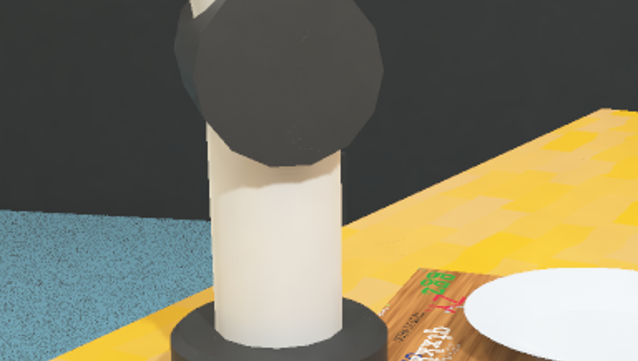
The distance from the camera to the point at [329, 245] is fifty-one centimetres.
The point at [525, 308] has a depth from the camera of sixty-three centimetres.
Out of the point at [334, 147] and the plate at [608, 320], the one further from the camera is the plate at [608, 320].
